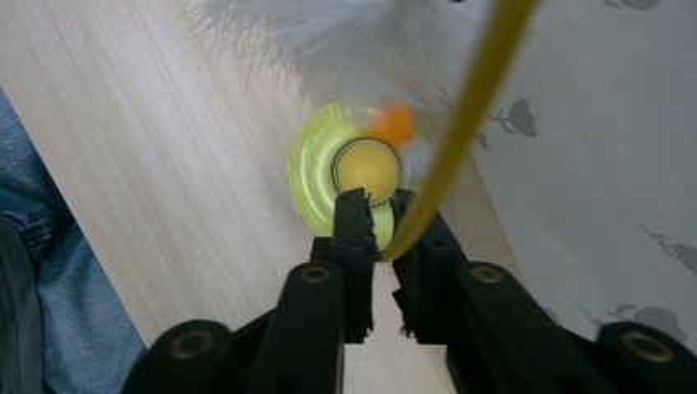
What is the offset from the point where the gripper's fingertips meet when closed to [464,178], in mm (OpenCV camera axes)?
(71, -19, 134)

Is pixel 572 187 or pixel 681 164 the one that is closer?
pixel 681 164

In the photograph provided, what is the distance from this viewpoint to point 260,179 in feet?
0.798

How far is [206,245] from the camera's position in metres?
0.245

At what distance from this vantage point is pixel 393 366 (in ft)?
0.834

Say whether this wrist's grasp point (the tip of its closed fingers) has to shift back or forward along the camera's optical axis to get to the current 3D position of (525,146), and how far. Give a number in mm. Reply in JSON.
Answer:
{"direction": "forward", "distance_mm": 59}

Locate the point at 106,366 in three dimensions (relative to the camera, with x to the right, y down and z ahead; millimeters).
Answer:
(-189, 134, 278)

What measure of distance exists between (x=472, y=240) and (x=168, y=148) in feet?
0.714

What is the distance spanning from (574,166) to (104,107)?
0.903 ft

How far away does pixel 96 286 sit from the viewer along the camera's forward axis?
11.21 inches

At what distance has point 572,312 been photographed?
0.198 meters

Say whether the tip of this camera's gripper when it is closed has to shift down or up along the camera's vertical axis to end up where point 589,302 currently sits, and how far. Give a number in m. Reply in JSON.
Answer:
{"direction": "down", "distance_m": 0.047}

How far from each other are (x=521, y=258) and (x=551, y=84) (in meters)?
0.138

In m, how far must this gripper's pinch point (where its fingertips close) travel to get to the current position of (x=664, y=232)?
0.093

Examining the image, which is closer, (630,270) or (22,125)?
(630,270)

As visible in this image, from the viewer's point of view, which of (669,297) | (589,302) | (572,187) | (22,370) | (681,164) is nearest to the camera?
(681,164)

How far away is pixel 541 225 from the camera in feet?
0.624

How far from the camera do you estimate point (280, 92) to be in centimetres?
24.0

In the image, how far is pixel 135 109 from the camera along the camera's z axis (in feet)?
0.781

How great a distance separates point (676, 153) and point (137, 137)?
0.274m

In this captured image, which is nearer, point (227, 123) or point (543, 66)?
point (543, 66)

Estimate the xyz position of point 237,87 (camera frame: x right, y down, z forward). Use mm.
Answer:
(-74, -73, 239)

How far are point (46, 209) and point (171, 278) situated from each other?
141 mm

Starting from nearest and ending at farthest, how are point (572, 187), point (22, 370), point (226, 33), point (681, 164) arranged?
point (681, 164), point (572, 187), point (226, 33), point (22, 370)

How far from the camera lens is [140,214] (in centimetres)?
24.3

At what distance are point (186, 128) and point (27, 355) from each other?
20.7 centimetres

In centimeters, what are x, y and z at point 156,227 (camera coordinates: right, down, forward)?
(-13.1, 2.1, 24.4)
